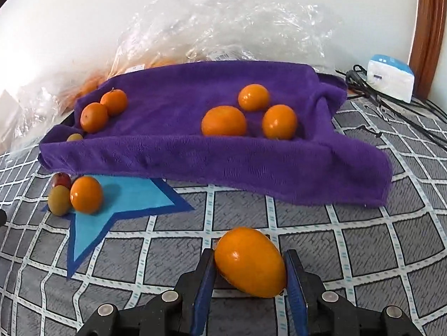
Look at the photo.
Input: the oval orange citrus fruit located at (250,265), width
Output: Maybe 29 mm.
